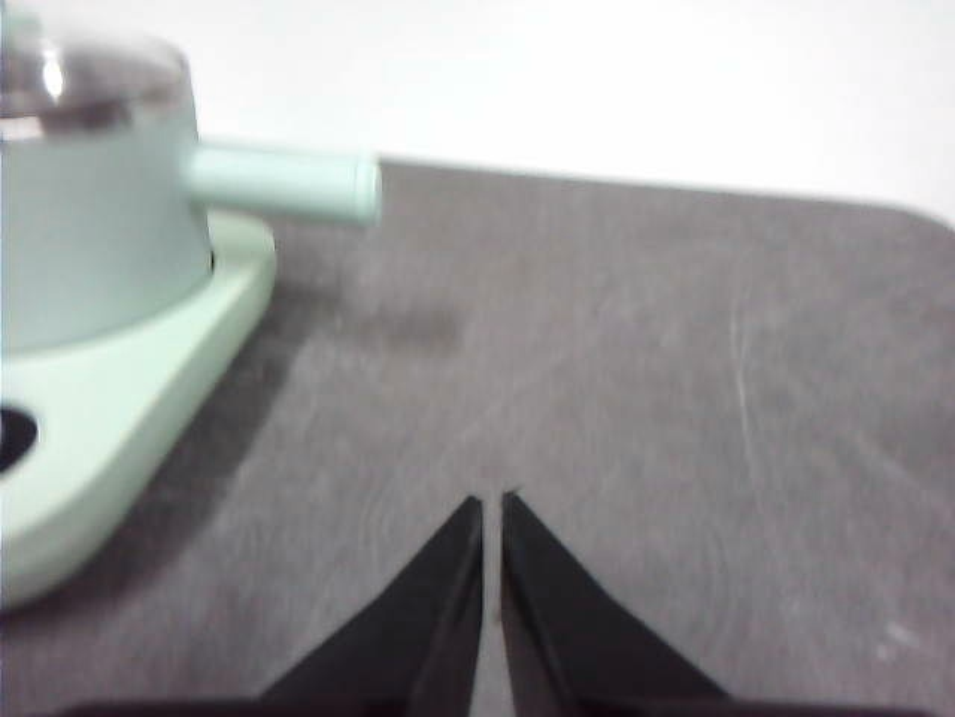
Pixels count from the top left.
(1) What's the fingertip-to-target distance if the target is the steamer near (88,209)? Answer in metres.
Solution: About 0.215 m straight-line.
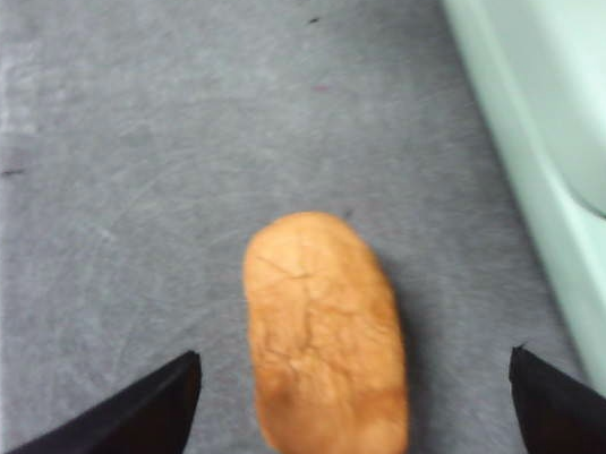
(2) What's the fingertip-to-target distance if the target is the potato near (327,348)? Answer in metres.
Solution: About 0.037 m straight-line.
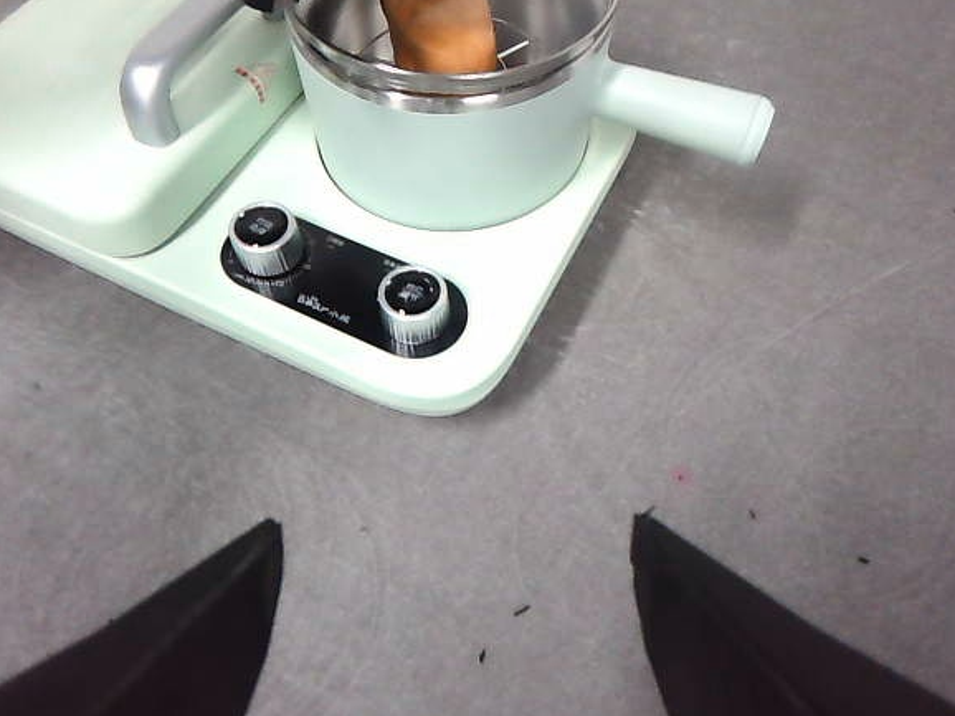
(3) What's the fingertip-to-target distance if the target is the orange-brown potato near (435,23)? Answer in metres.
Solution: About 0.289 m straight-line.
